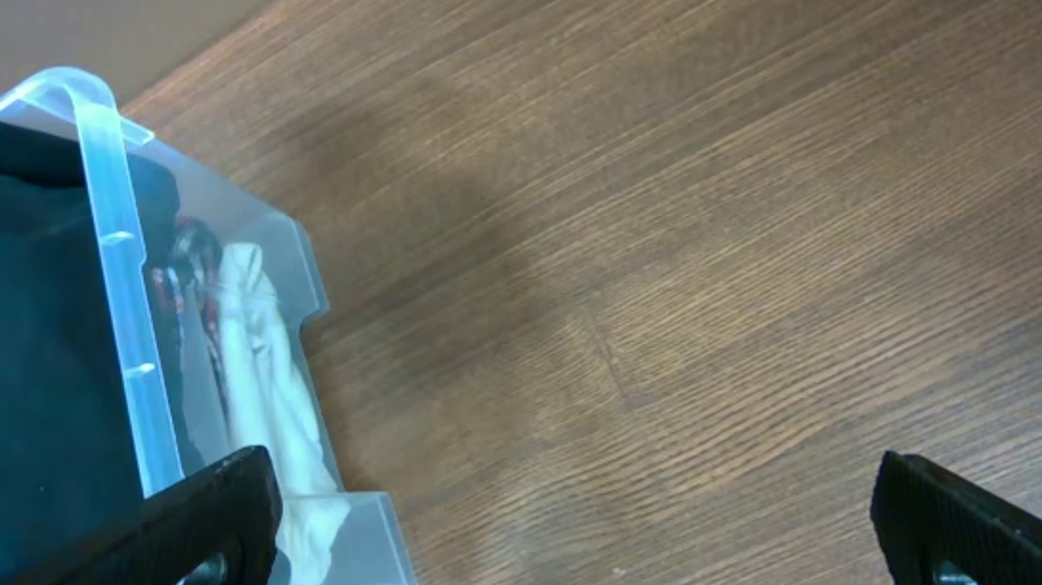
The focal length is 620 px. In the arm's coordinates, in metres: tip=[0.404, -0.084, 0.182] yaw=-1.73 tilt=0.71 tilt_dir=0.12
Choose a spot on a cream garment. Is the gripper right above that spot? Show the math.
Cream garment: at (272, 413)
Going straight down, the gripper lands at: (692, 435)
Offset right in the image ≈ -0.183 m
Offset up in the image ≈ 0.008 m
Image right, in the arm's axes = (cos(yaw), sin(yaw)) = (cos(-1.73), sin(-1.73)) = (-0.159, -0.987)
Image up, in the arm's axes = (-sin(yaw), cos(yaw)) = (0.987, -0.159)
Move = offset right × image right + offset up × image up = -0.183 × (-0.159, -0.987) + 0.008 × (0.987, -0.159) = (0.037, 0.179) m
Target = tip + move = (0.404, -0.084) + (0.037, 0.179) = (0.441, 0.095) m
Distance to move = √(0.037² + 0.179²) = 0.183 m
Lined up (within 0.02 m)? 0.183 ≥ 0.02, so no
